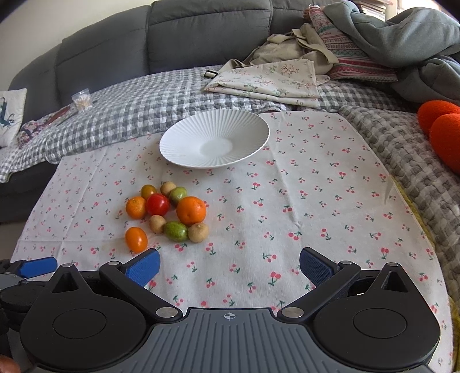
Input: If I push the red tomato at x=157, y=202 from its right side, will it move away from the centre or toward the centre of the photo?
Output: away from the centre
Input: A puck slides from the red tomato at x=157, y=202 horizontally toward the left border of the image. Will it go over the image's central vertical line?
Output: no
